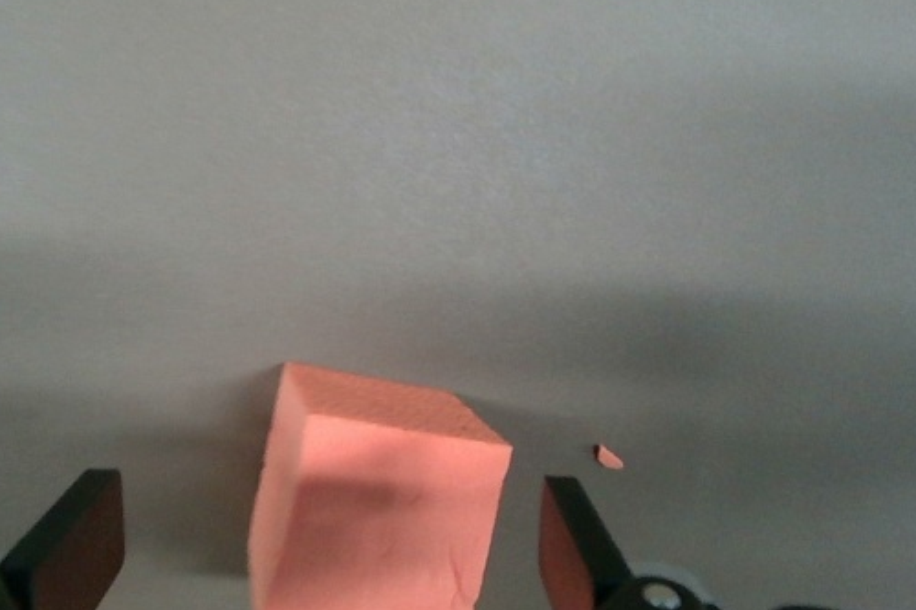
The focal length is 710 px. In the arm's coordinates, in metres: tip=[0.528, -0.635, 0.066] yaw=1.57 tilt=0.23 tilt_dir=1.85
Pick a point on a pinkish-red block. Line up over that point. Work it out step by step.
Pinkish-red block: at (381, 473)
Where the gripper would land: (328, 503)
Error right in the picture: about 0.014 m
Error up in the picture: about 0.006 m
Picture right, in the arm's axes = (cos(yaw), sin(yaw)) = (cos(1.57), sin(1.57)) = (0.001, 1.000)
Picture up, in the arm's axes = (-sin(yaw), cos(yaw)) = (-1.000, 0.001)
Move = error right * picture right + error up * picture up = 0.014 * (0.001, 1.000) + 0.006 * (-1.000, 0.001) = (-0.006, 0.014) m
New position = tip + move = (0.528, -0.635) + (-0.006, 0.014) = (0.522, -0.621) m
Length of the move = sqrt((-0.006)^2 + 0.014^2) = 0.015 m
Lined up already (within 0.02 m)? 0.015 < 0.02, so yes
